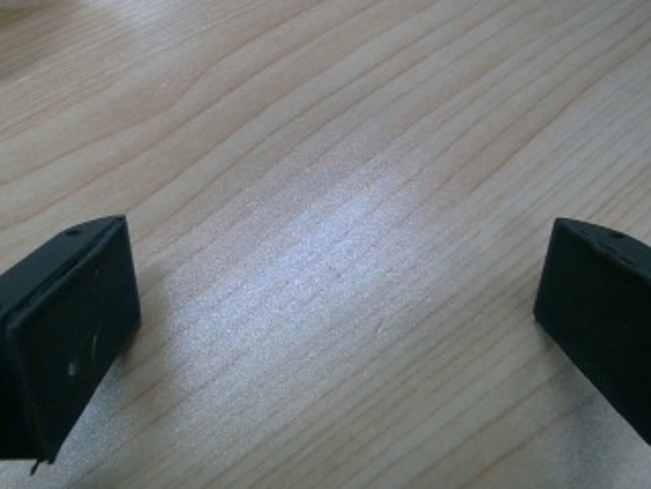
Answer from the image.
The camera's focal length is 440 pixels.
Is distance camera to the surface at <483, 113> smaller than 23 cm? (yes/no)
yes

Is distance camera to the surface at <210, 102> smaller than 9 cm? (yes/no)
no

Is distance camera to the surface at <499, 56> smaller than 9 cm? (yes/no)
no

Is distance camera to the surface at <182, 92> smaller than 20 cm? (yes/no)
yes

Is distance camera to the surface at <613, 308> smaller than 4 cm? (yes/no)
no

